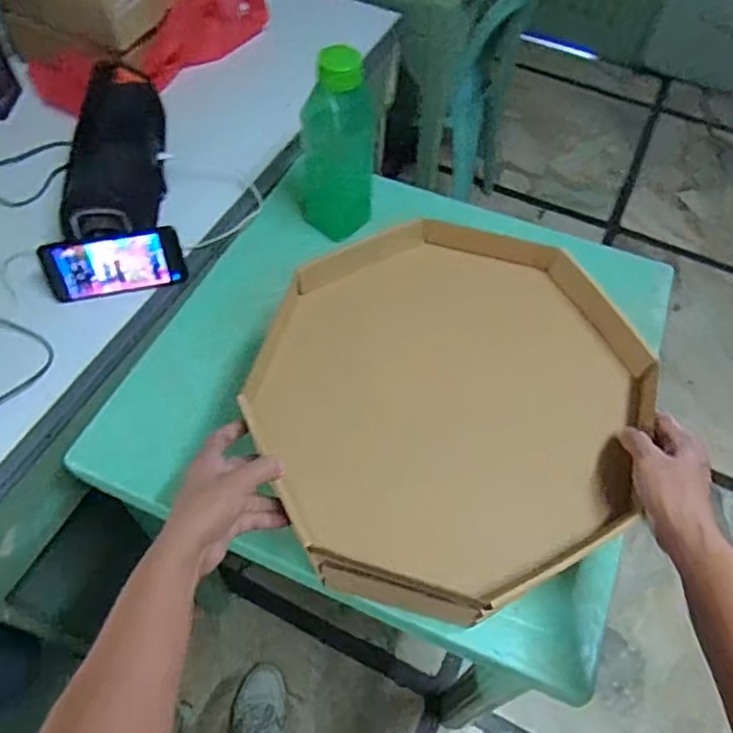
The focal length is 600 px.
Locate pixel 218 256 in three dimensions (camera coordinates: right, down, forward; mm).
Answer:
(-203, -152, 824)

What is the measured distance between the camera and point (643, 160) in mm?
2143

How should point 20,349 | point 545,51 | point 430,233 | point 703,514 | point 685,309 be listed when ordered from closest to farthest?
point 703,514 < point 430,233 < point 20,349 < point 685,309 < point 545,51

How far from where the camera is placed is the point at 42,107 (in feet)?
3.250

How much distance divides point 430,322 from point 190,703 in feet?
2.973

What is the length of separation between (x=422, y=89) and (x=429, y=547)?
100.6 cm

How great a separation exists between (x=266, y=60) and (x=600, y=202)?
4.213 feet

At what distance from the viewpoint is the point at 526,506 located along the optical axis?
2.700 feet

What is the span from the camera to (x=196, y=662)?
1190 mm

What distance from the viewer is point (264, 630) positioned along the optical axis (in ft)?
4.042

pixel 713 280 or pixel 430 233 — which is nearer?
pixel 430 233

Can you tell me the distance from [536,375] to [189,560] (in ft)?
1.704

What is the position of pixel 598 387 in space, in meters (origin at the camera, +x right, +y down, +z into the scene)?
(0.297, 0.027, 0.766)

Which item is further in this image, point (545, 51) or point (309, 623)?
point (545, 51)

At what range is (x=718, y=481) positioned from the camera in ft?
4.837

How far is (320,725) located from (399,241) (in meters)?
0.980

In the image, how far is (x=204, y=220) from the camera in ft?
2.750

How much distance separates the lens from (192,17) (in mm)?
1032

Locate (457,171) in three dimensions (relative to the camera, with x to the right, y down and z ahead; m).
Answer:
(0.260, -0.555, 1.705)

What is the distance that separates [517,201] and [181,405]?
1.529 m

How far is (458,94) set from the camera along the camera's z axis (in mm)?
1531

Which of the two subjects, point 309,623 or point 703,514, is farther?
point 309,623

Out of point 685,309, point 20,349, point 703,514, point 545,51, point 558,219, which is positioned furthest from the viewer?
point 545,51
